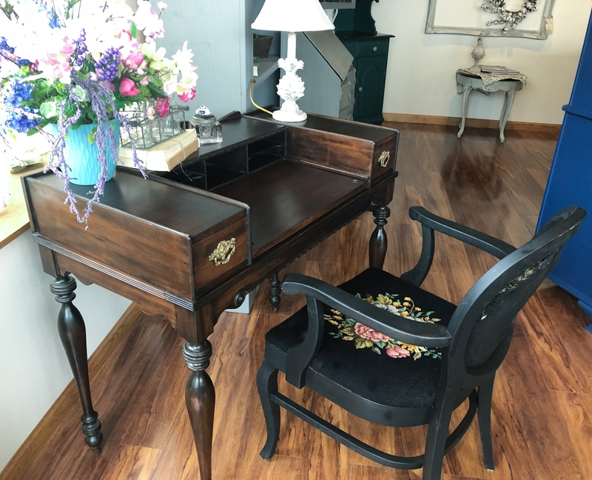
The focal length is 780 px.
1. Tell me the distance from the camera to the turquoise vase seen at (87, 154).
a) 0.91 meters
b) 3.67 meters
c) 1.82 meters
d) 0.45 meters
c
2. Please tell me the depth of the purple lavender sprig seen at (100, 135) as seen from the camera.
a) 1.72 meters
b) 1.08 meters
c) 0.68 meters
a
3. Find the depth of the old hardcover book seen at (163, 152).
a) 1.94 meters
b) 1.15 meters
a
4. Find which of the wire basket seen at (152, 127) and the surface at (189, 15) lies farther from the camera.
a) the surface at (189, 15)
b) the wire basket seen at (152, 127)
a
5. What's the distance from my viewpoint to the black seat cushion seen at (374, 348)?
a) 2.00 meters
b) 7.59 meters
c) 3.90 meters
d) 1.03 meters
a
